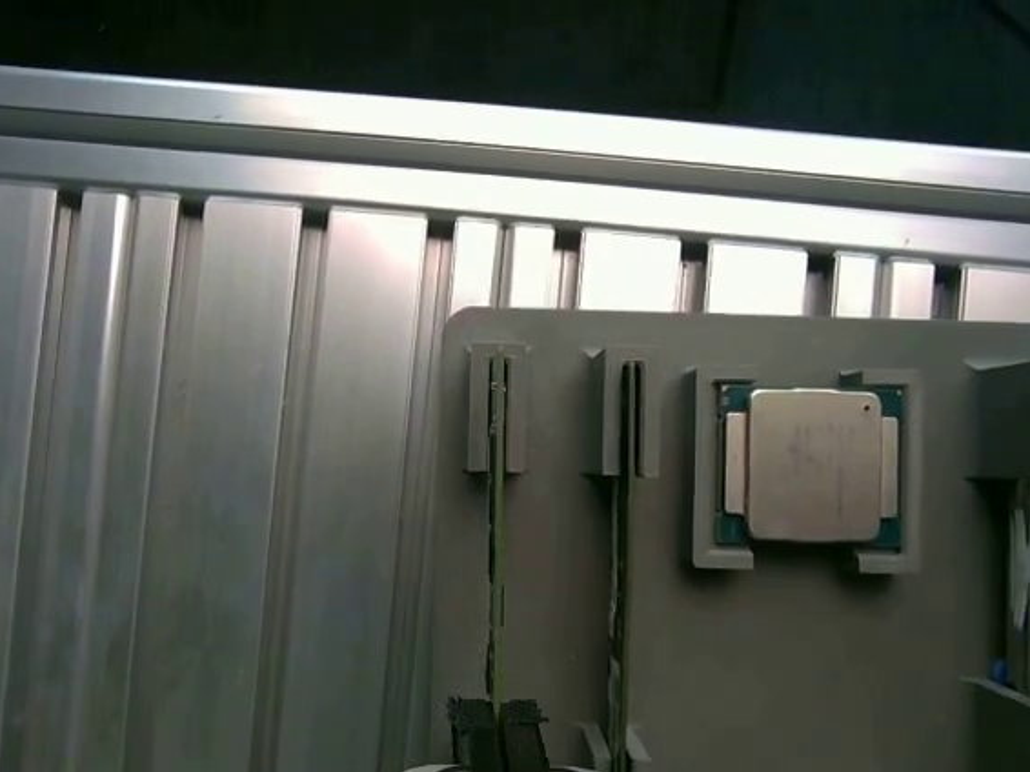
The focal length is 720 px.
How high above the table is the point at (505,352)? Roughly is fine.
3 centimetres
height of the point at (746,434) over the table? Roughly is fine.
2 centimetres
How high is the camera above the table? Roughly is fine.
22 centimetres
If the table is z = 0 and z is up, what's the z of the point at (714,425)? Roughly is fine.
2 centimetres
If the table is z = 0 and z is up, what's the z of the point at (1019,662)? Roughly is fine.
2 centimetres
